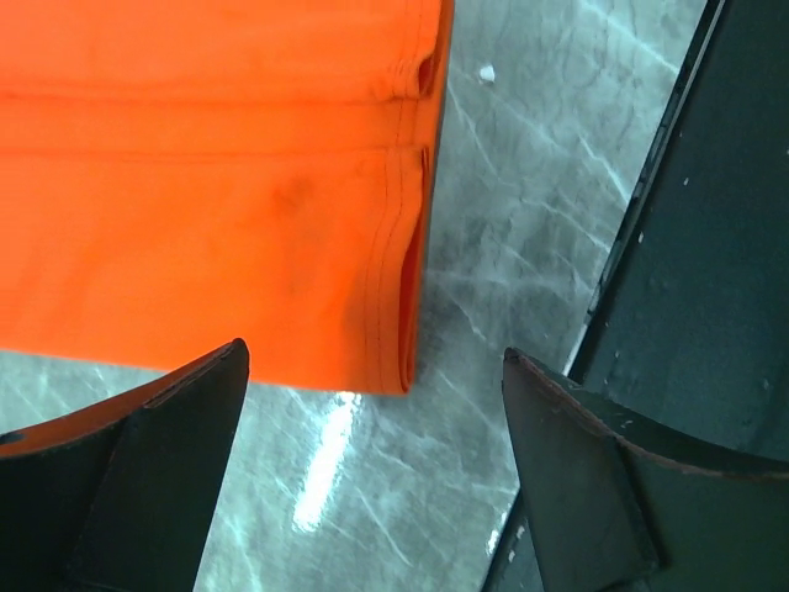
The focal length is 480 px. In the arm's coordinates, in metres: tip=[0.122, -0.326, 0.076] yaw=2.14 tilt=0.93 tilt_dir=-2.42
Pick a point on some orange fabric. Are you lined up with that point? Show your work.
Orange fabric: pixel (217, 165)
Going straight down, the gripper lands at: (406, 345)
Offset right in the picture ≈ -0.091 m
Offset up in the picture ≈ 0.082 m
Picture right, in the arm's axes = (cos(yaw), sin(yaw)) = (cos(2.14), sin(2.14)) = (-0.539, 0.842)
Picture up, in the arm's axes = (-sin(yaw), cos(yaw)) = (-0.842, -0.539)
Move = offset right × picture right + offset up × picture up = -0.091 × (-0.539, 0.842) + 0.082 × (-0.842, -0.539) = (-0.020, -0.121) m
New position = tip + move = (0.122, -0.326) + (-0.020, -0.121) = (0.102, -0.447) m
Length of the move = √((-0.020)² + (-0.121)²) = 0.123 m
Lined up (within 0.02 m)? 0.123 ≥ 0.02, so no
